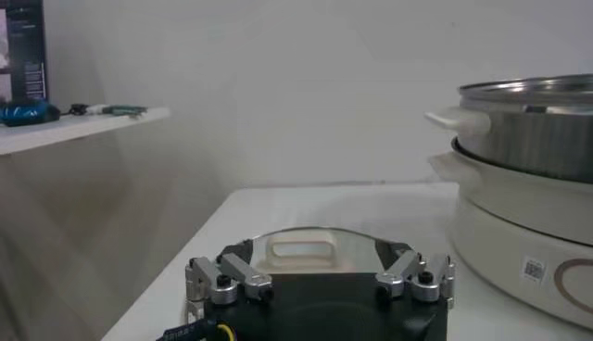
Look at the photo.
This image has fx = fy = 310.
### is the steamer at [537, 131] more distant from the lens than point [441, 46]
no

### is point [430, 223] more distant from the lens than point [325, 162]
no

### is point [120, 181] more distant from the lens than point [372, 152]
yes

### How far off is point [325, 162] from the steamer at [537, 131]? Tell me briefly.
The direct distance between the steamer at [537, 131] and point [325, 162] works out to 46.8 centimetres.

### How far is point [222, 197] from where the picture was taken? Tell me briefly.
In this image, the depth of point [222, 197] is roughly 76.9 centimetres.

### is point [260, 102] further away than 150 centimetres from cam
no

